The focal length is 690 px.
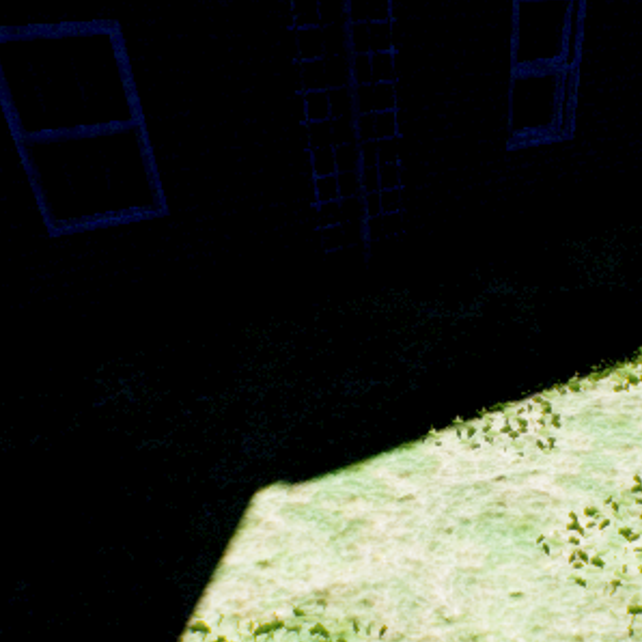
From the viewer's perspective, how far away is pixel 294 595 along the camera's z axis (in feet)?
13.6

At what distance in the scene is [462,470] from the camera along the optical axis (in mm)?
5003

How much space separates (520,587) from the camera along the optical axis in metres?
3.95

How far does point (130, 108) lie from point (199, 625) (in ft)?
15.0

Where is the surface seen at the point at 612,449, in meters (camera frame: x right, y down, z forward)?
(2.28, 0.99, 5.02)

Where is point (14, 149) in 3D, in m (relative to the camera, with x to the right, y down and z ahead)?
(-2.41, -1.29, 6.60)

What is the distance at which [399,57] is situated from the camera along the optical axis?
757 centimetres

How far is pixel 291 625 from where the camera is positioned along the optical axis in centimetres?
396

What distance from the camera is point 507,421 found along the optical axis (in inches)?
213

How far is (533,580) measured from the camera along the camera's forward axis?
13.1 ft

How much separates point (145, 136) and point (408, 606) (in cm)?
484

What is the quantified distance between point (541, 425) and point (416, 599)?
205cm

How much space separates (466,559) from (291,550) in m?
1.16

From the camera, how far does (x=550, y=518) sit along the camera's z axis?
4446 millimetres

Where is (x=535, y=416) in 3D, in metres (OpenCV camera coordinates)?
(1.78, 0.80, 5.50)

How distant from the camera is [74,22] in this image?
6.44 meters
